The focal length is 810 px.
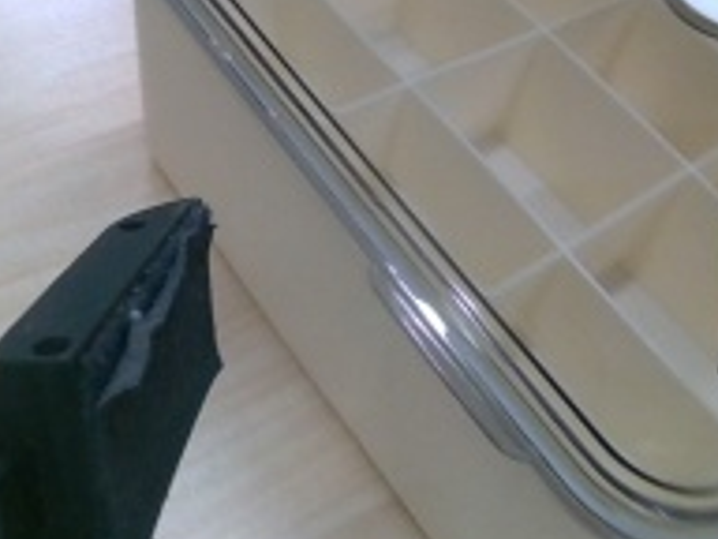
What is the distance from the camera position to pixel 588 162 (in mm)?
256

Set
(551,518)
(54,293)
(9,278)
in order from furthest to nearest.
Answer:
(9,278) > (551,518) > (54,293)

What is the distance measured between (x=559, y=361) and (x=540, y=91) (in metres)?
0.09

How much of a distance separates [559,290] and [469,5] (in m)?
0.11

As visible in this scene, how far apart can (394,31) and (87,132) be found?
0.12 metres

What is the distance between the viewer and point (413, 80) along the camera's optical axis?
0.22m

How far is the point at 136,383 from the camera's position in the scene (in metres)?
0.08

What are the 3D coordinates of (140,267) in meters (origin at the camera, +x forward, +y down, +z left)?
(0.083, 0.000, 0.022)

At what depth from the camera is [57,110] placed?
0.26 m

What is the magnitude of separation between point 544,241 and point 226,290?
0.294 ft

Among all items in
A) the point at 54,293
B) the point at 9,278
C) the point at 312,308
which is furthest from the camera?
the point at 9,278

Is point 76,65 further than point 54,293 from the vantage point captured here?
Yes

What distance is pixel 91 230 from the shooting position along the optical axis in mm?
234

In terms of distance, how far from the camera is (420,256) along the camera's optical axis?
0.15 m

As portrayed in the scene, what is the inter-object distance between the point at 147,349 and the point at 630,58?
256mm

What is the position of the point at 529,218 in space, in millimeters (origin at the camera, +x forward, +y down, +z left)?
(206, -13, -43)

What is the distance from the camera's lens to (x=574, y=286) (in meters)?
0.20

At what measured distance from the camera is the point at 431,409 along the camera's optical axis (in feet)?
0.55

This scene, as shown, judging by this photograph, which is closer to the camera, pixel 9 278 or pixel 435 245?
pixel 435 245

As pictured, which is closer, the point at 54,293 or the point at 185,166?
the point at 54,293

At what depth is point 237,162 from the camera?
7.68 inches

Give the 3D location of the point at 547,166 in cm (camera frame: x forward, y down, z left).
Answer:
(27.0, -3.5, -6.4)

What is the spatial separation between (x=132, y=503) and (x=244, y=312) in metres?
0.15
